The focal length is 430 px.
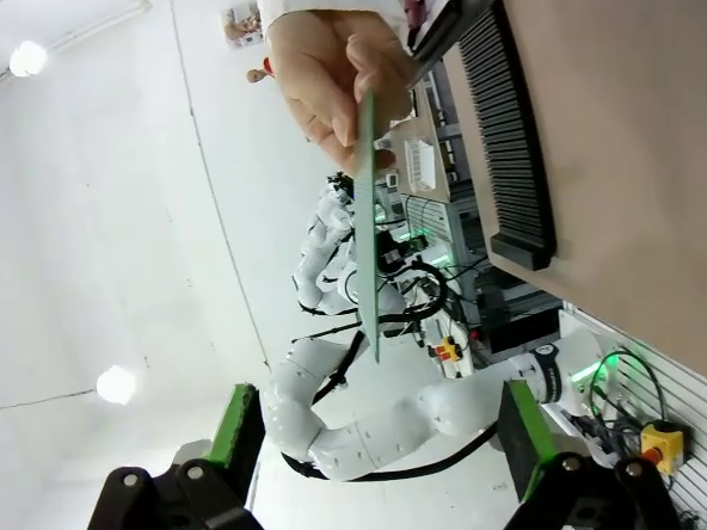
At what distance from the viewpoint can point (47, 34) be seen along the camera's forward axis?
351.0 cm

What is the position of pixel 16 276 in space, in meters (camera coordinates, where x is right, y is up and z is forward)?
(-4.122, -0.128, 4.093)

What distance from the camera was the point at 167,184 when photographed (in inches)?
179.13

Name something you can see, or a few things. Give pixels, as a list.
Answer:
- circuit board (368, 213)

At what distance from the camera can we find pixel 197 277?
16.213ft

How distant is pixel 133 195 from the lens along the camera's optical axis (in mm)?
4488

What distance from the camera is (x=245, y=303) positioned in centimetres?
515.8

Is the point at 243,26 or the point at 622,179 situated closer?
the point at 622,179

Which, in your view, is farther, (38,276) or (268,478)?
(38,276)

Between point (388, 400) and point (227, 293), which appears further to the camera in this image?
point (227, 293)

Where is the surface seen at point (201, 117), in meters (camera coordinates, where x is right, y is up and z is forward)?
(-1.708, 1.646, 4.407)

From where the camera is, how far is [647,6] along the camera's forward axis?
0.934 ft

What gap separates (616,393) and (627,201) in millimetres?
512

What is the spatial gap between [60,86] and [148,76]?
1169mm

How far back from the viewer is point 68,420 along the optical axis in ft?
14.455

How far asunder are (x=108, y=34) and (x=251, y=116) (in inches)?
81.15

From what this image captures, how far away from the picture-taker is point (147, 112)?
13.945 ft

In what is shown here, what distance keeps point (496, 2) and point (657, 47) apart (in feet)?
1.069
